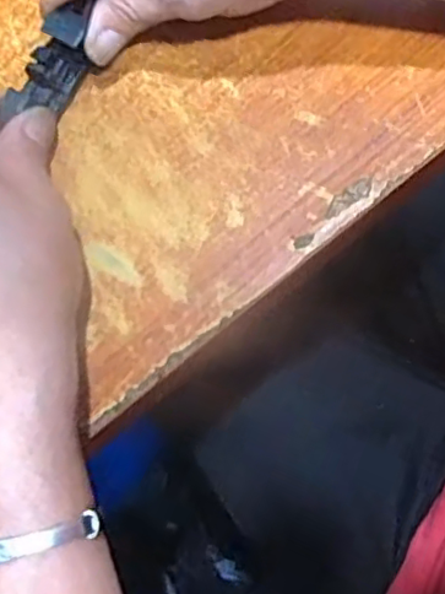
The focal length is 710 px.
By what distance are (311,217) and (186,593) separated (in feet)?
1.776

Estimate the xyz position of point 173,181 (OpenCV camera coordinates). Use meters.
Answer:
(-0.021, -0.052, 0.314)

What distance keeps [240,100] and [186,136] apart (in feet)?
0.097

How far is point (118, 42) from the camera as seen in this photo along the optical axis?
308mm

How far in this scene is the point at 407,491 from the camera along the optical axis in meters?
0.420

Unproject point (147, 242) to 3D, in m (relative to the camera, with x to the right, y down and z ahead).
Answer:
(-0.031, -0.024, 0.309)

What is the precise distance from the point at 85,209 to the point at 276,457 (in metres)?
0.191

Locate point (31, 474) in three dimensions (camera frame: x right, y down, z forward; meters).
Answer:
(-0.059, 0.055, 0.242)

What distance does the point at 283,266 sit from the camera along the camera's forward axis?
0.296m

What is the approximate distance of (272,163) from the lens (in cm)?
30.7

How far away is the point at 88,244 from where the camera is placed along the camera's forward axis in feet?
1.026

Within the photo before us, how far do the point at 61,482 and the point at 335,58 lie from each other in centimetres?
20.9

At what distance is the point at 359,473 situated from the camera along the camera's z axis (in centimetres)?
42.1

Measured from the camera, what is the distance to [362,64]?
312 mm

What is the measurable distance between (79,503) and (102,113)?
0.172 meters

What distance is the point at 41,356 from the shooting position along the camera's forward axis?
25.4 centimetres

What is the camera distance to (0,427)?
245mm
